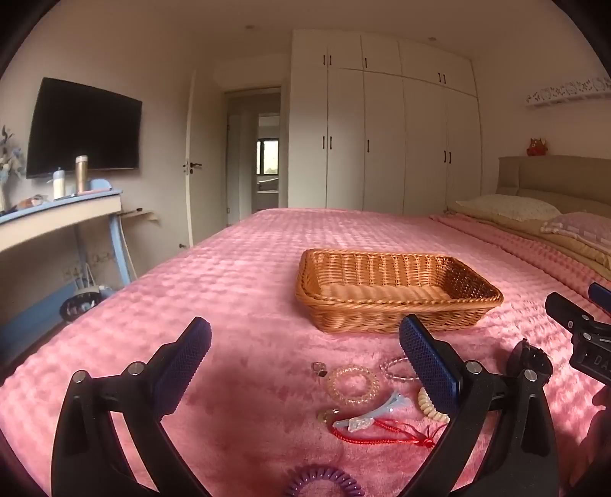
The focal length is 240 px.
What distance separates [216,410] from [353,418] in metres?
0.11

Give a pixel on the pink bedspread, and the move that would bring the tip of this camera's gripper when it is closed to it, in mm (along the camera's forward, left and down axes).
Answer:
[248, 268], offset (346, 116, -3)

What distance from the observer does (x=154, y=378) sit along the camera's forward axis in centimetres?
5.6

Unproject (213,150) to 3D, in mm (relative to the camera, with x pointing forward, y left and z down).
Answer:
(2402, 1066, -1184)

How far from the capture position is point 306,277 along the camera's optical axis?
0.961ft

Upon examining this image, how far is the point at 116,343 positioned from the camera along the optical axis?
8.14 inches

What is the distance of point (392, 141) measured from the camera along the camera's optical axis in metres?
1.95

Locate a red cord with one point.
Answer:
[385, 433]

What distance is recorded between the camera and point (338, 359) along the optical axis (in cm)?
23.1

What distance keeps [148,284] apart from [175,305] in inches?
4.92

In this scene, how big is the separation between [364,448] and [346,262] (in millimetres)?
311

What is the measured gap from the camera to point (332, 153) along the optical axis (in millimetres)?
2027

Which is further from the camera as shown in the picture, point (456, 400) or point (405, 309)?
point (405, 309)

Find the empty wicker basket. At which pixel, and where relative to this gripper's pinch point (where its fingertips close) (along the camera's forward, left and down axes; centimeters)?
[398, 302], offset (10.6, -10.0, 1.8)

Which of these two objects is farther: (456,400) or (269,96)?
(269,96)

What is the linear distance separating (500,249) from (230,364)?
1000 mm

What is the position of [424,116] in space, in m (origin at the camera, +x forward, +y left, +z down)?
(1.837, -1.185, -1.359)

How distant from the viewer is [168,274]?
0.43 metres

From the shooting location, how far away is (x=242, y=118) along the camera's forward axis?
3451 millimetres

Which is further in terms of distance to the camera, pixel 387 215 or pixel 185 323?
pixel 387 215
